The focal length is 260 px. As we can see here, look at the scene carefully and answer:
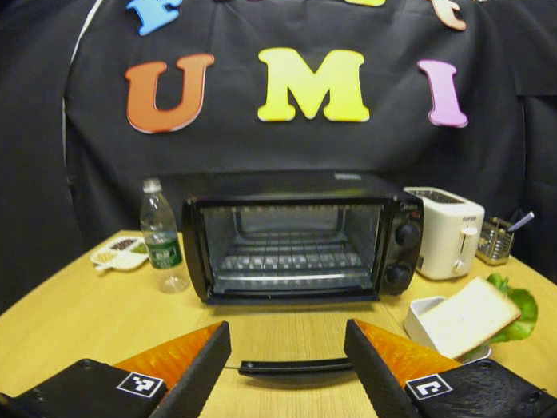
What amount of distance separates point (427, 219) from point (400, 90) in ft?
1.806

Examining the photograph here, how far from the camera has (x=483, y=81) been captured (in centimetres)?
59.4

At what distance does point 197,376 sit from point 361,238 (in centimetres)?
36.4

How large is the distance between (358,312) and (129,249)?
20.71 inches

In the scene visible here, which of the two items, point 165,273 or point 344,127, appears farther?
point 344,127

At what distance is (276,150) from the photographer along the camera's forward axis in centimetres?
72.7

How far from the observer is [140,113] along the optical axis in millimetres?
683

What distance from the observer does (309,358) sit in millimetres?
254

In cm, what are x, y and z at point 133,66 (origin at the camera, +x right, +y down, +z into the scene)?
(-50.1, -55.2, 63.5)

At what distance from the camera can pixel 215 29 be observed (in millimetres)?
630

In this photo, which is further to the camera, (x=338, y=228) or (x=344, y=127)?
(x=344, y=127)

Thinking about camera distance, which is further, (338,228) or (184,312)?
(338,228)

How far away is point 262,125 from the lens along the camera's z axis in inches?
28.10

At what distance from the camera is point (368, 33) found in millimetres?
648

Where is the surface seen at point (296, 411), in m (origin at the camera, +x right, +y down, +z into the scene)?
(0.013, 0.229, 0.178)

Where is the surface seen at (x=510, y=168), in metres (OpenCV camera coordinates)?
(0.822, -0.179, 0.619)

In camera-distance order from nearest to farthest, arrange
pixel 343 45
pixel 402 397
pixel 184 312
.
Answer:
pixel 402 397 < pixel 184 312 < pixel 343 45

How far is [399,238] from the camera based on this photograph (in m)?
0.311

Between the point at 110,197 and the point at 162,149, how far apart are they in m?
0.277

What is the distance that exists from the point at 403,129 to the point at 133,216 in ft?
3.051

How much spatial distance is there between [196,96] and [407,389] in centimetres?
83.6

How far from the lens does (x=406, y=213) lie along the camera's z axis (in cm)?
30.7

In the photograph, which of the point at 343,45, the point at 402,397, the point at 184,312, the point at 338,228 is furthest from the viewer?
the point at 343,45
